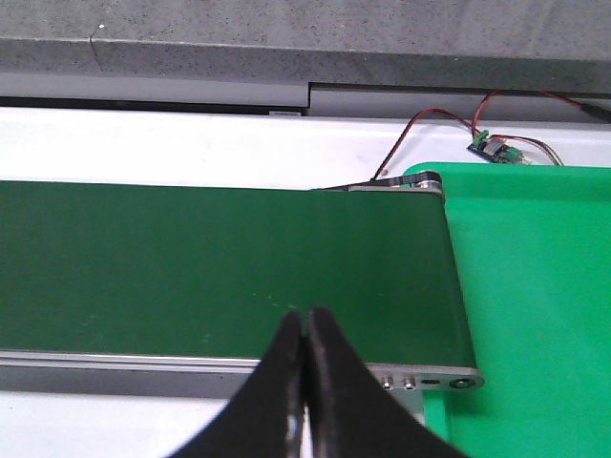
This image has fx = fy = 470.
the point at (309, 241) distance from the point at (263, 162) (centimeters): 17.8
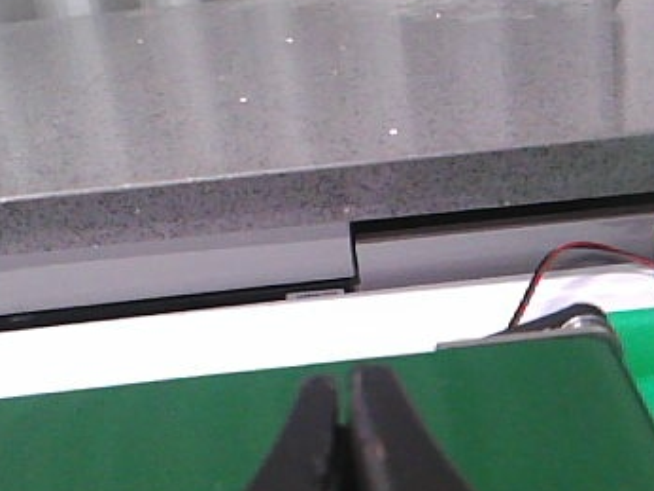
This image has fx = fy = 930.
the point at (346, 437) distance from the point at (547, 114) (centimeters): 52.5
